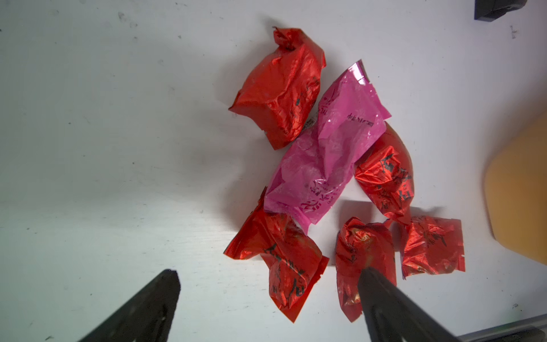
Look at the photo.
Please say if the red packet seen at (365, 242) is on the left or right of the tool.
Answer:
right
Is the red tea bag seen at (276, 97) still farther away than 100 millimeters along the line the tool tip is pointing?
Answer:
no
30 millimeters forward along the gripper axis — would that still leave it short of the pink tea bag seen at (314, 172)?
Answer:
yes
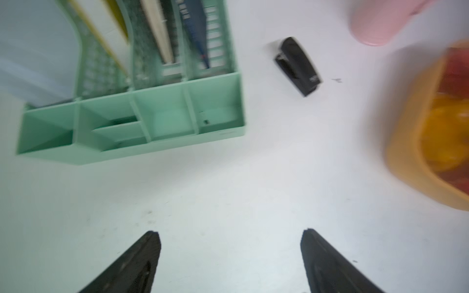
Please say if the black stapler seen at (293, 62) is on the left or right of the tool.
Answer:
right
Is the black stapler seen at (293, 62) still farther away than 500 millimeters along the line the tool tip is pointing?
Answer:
no
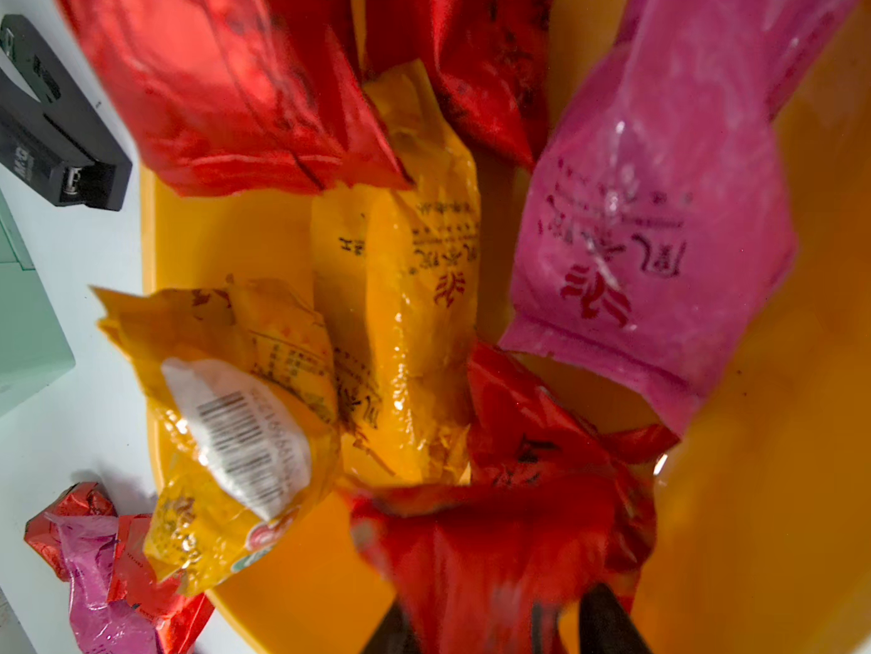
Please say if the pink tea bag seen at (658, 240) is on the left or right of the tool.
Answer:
right
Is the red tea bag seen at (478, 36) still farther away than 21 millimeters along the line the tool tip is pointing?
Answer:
yes
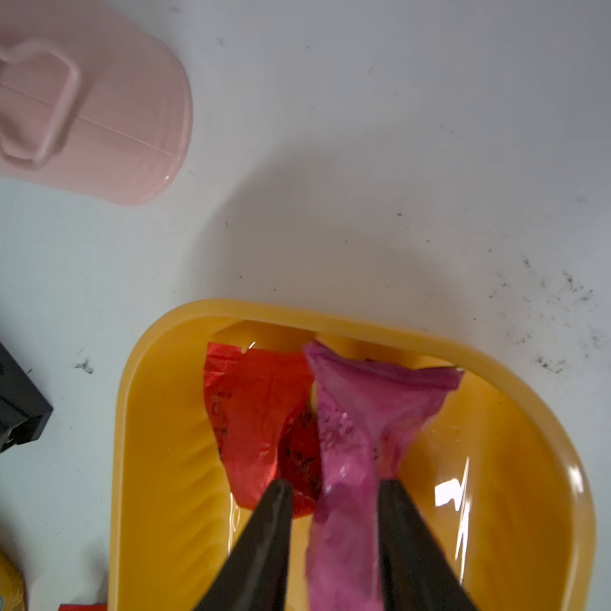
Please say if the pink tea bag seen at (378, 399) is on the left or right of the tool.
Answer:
right
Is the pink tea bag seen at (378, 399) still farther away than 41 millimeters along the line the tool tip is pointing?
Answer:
no
